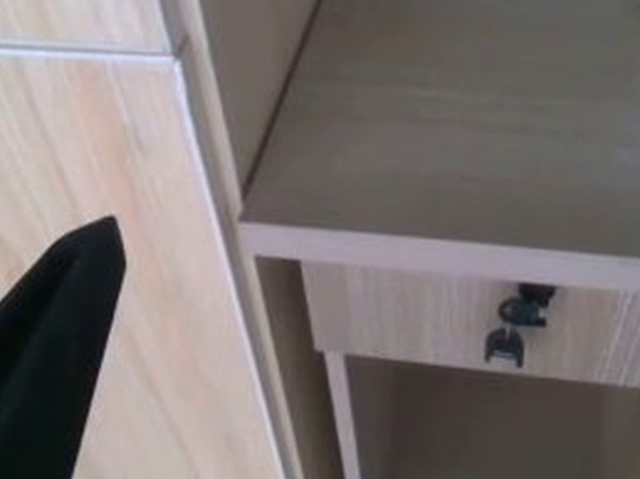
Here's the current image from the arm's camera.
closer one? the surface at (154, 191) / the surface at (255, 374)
The surface at (154, 191).
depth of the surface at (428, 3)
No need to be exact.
590 millimeters.
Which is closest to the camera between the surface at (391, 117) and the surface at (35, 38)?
The surface at (35, 38).
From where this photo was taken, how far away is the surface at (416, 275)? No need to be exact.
478 millimeters.
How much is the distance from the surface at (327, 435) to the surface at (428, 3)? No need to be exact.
396 millimeters.
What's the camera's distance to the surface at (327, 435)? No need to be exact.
751 millimeters.
